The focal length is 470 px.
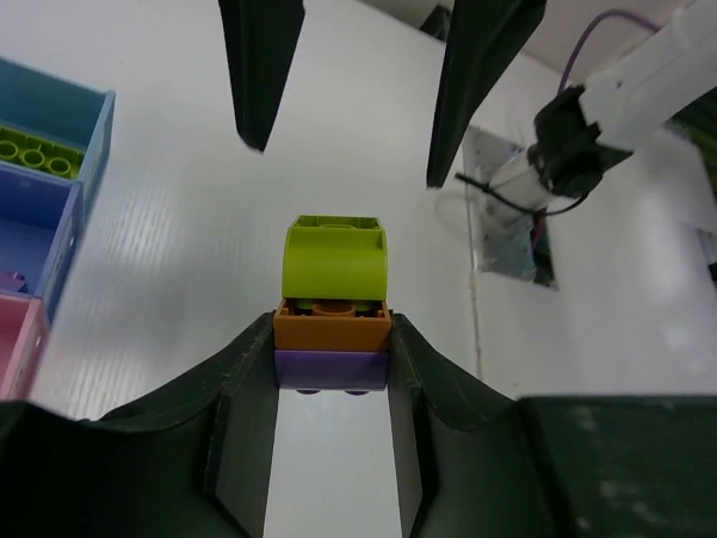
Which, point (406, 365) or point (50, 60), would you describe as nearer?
point (406, 365)

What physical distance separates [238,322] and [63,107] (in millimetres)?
196

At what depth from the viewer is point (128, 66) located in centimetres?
40.4

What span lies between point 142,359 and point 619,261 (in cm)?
61.8

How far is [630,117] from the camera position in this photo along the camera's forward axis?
1.302 feet

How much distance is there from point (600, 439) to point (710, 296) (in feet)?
2.940

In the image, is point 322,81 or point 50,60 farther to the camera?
point 322,81

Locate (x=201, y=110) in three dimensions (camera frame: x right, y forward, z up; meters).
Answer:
(-0.144, 0.422, 0.145)

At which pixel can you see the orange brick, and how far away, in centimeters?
[332, 327], 12.8 centimeters

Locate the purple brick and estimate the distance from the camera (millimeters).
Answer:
(332, 369), 130 millimeters

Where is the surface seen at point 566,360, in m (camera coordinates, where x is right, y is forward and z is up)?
(0.235, 0.529, -0.104)

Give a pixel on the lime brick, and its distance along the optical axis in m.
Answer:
[334, 259], 0.143 m

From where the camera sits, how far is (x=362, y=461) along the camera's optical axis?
14.90 inches

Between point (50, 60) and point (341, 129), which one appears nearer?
point (50, 60)

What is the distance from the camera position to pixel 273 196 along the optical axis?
1.401 feet

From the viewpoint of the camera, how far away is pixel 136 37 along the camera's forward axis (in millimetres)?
418

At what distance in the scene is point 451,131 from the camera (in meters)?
0.139

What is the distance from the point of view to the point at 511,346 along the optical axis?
0.498 m

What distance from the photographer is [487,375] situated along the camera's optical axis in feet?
1.536

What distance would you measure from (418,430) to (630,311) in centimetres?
65.5
